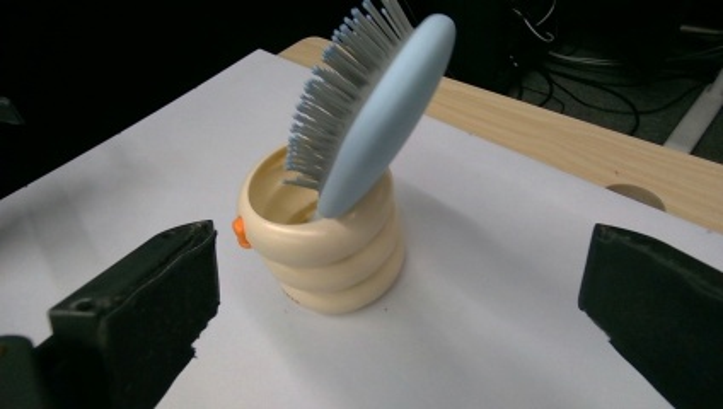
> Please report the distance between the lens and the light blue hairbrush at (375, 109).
13.5 centimetres
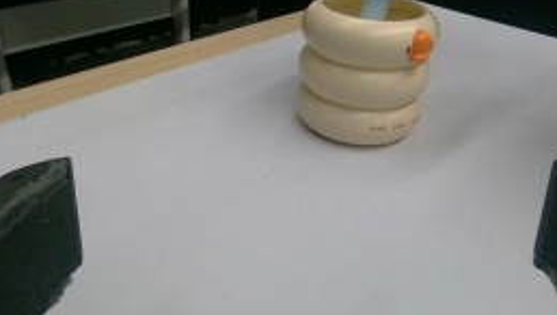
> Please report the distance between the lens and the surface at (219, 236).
28.2 centimetres
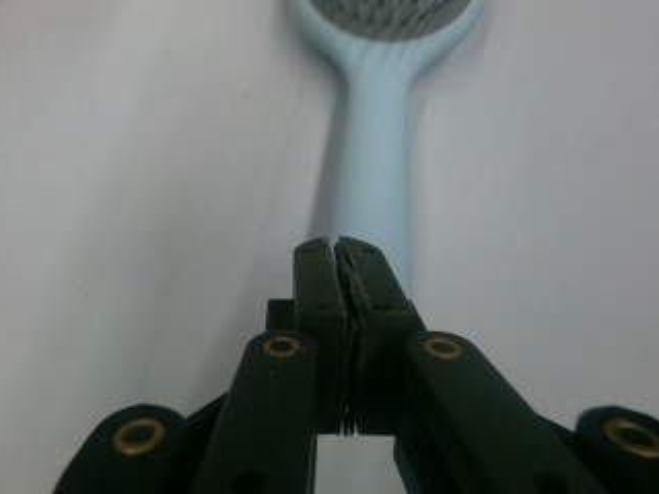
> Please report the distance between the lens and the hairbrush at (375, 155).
15.1 centimetres
